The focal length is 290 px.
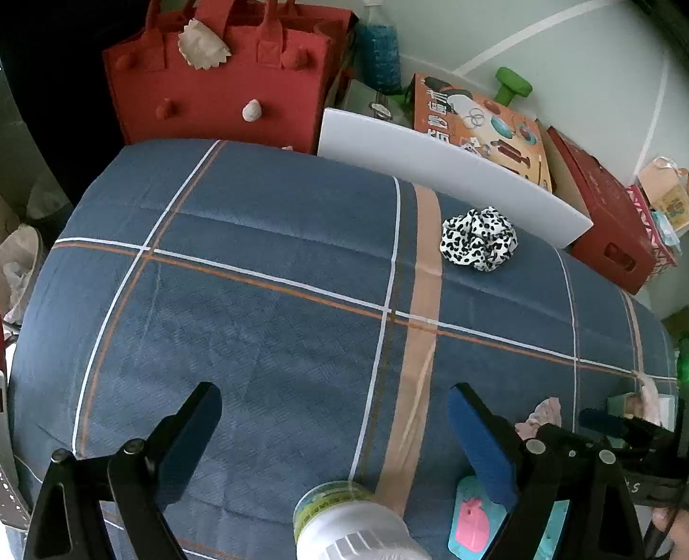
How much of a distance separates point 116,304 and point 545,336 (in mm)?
390

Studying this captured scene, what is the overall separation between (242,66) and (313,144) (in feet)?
0.426

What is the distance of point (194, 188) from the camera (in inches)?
9.34

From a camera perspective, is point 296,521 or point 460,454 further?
point 460,454

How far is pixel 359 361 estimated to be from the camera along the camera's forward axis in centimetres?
19.9

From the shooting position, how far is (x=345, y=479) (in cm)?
16.2

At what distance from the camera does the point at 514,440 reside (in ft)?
0.228

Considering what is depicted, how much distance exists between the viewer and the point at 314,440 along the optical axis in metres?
0.168

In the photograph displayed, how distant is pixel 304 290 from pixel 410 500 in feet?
0.577

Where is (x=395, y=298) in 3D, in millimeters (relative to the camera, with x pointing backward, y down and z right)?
(-227, 14, 40)

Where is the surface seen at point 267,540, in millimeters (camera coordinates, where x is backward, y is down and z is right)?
(-131, 172, -50)

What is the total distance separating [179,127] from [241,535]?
43.7 cm

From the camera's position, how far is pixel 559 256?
1.025ft

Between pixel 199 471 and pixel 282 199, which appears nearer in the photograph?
pixel 199 471

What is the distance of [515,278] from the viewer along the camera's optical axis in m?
0.270

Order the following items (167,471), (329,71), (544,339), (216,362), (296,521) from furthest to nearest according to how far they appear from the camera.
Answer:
1. (329,71)
2. (544,339)
3. (216,362)
4. (296,521)
5. (167,471)

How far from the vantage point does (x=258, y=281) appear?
0.208 m

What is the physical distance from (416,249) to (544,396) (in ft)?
0.625

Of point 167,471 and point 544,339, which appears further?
point 544,339

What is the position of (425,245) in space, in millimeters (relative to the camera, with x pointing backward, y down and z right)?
(-260, -32, 74)

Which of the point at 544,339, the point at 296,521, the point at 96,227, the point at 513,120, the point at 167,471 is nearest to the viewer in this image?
the point at 167,471

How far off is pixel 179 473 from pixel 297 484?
119mm

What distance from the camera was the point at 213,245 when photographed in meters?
0.213
